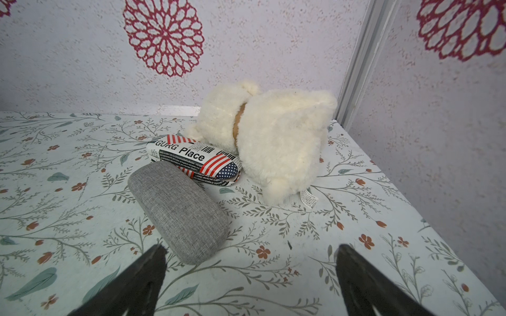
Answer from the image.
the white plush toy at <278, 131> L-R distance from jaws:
3.3 centimeters right
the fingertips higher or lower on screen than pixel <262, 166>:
lower
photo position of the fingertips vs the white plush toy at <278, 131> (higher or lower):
lower
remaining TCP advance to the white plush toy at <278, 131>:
15.3 centimeters
